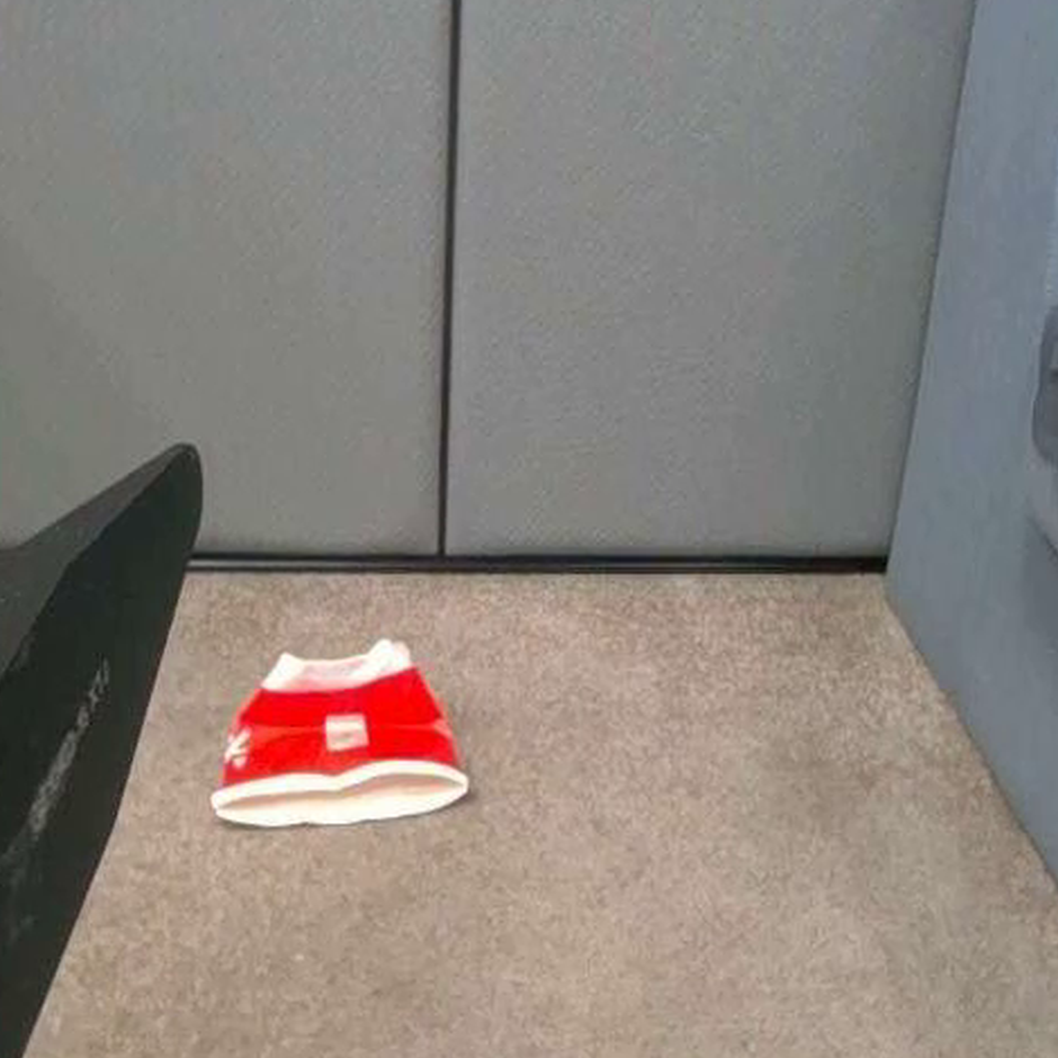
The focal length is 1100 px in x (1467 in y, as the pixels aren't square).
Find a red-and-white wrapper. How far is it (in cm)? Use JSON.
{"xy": [336, 743], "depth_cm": 77.9}
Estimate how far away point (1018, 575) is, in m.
0.80
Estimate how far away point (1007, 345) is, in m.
0.82
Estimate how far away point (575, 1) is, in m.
0.84
